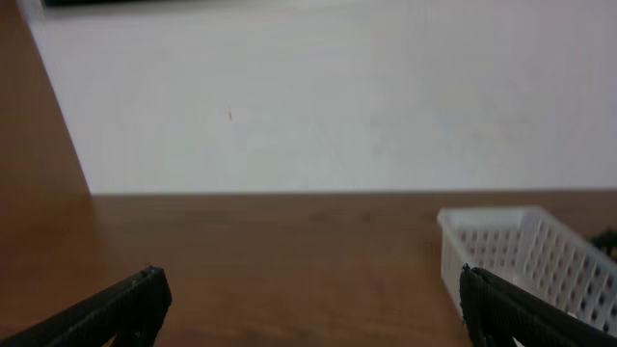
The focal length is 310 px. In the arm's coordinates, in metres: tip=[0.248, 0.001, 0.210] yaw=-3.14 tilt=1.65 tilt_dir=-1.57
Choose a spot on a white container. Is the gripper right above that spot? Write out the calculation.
White container: pixel (511, 240)
Spot straight below the gripper: below the image
Offset right in the image ≈ 0.251 m
Offset up in the image ≈ 0.262 m
Image right, in the arm's axes = (cos(yaw), sin(yaw)) = (cos(-3.14), sin(-3.14)) = (-1.000, -0.002)
Image up, in the arm's axes = (-sin(yaw), cos(yaw)) = (0.002, -1.000)
Move = offset right × image right + offset up × image up = 0.251 × (-1.000, -0.002) + 0.262 × (0.002, -1.000) = (-0.250, -0.263) m
Target = tip + move = (0.248, 0.001) + (-0.250, -0.263) = (-0.002, -0.262) m
Length of the move = √((-0.250)² + (-0.263)²) = 0.363 m
Lined up (within 0.02 m)? 0.363 ≥ 0.02, so no
